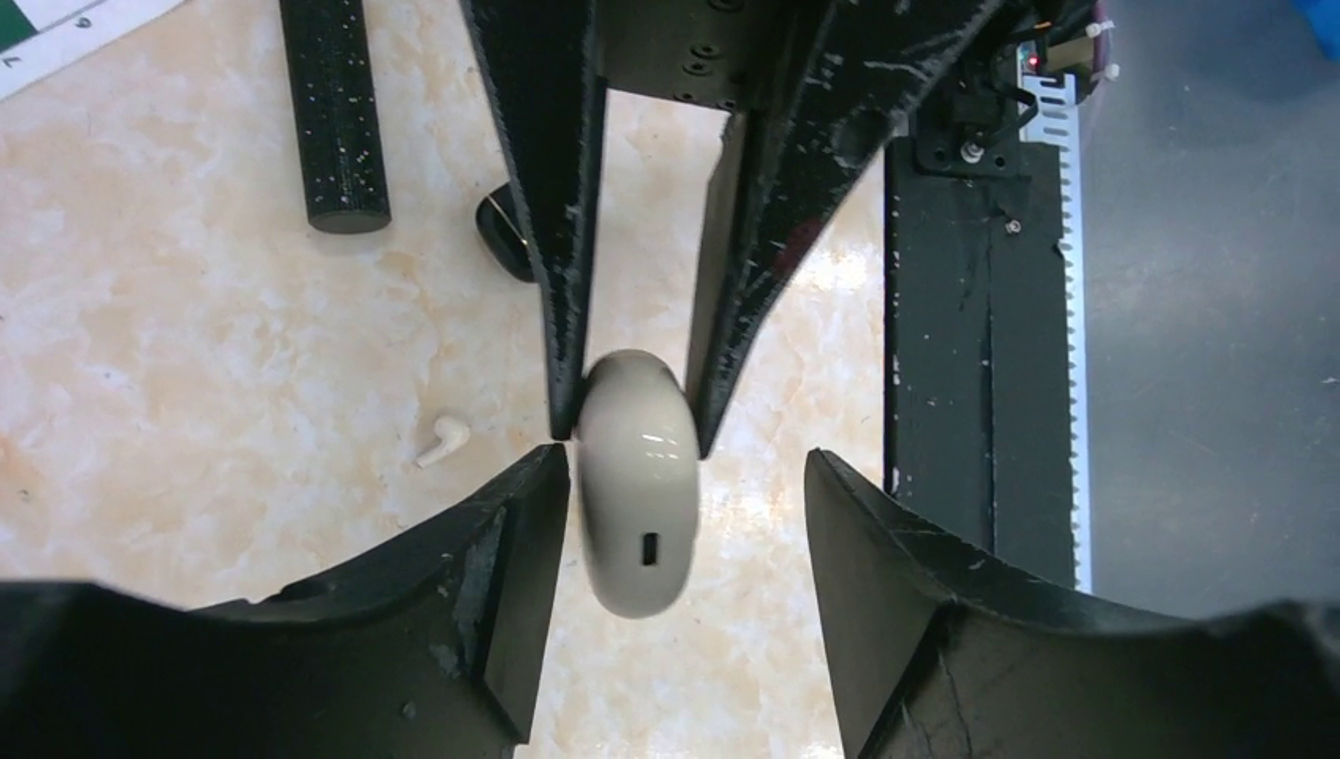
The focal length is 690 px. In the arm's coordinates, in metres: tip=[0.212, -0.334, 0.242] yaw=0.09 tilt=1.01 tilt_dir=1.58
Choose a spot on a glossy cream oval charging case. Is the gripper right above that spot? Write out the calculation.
Glossy cream oval charging case: at (634, 422)
Going straight down, the gripper lands at: (681, 468)
Offset right in the picture: about -0.011 m
Offset up in the picture: about 0.008 m
Picture right, in the arm's axes = (cos(yaw), sin(yaw)) = (cos(0.09), sin(0.09)) = (0.996, 0.090)
Picture up, in the arm's axes = (-sin(yaw), cos(yaw)) = (-0.090, 0.996)
Move = offset right * picture right + offset up * picture up = -0.011 * (0.996, 0.090) + 0.008 * (-0.090, 0.996) = (-0.012, 0.007) m
Target = tip + move = (0.212, -0.334) + (-0.012, 0.007) = (0.200, -0.327) m
Length of the move = sqrt((-0.012)^2 + 0.007^2) = 0.014 m
Lined up (within 0.02 m)? 0.014 < 0.02, so yes
